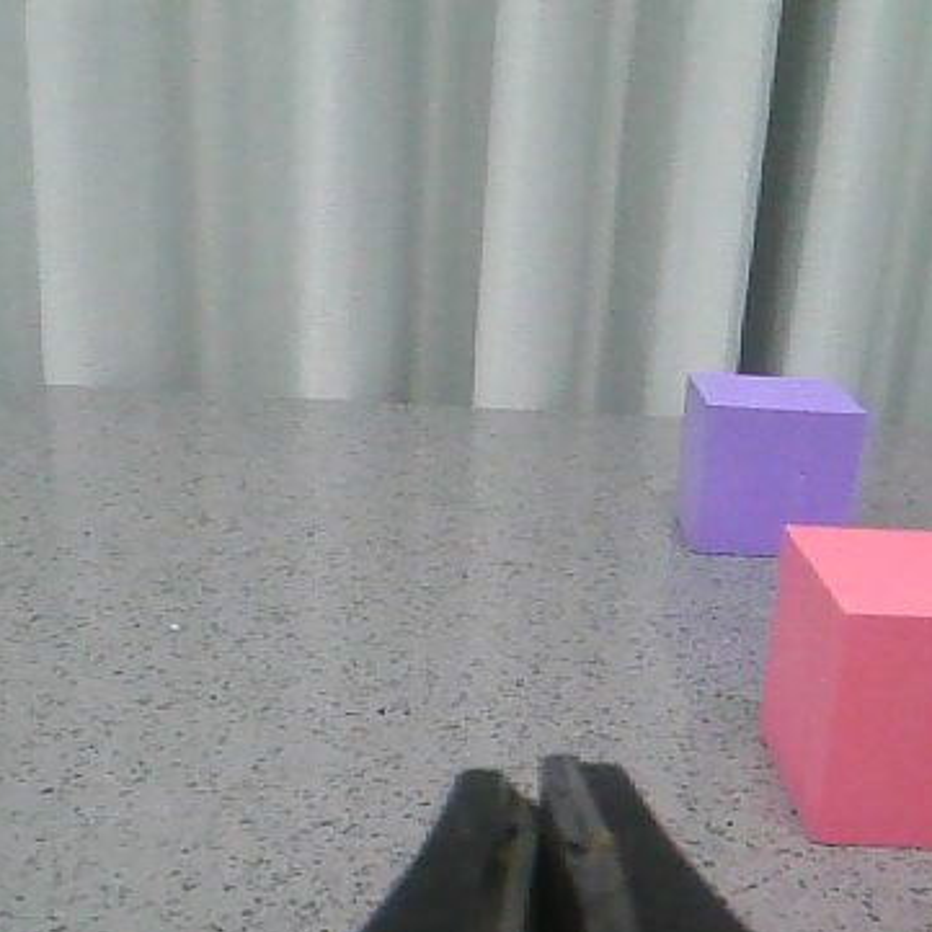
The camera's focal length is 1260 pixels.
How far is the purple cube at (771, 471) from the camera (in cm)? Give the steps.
Physical span ≈ 7.2 cm
Edge pixels: (767, 553), (777, 377)
Apparent span = sqrt((777 - 767)^2 + (553 - 377)^2) = 176 px
Depth = focal length * physical span / apparent span = 1260 * 7.2 / 176 = 51.5 cm
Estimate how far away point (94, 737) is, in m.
0.331
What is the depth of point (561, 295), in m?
0.701
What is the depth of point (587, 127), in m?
0.675
